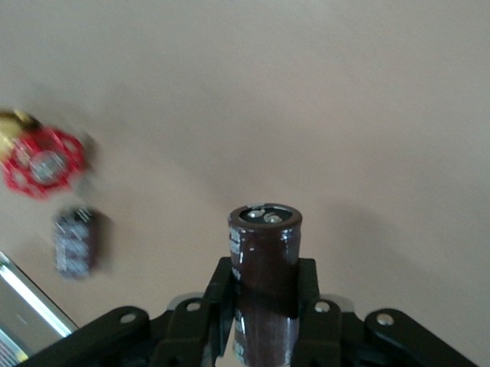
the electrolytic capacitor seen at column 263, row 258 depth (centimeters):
13.8
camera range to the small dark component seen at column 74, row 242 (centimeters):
26.6
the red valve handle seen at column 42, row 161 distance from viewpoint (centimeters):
24.2
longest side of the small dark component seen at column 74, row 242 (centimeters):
5.4
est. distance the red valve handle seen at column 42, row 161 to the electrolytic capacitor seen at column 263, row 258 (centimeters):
19.1
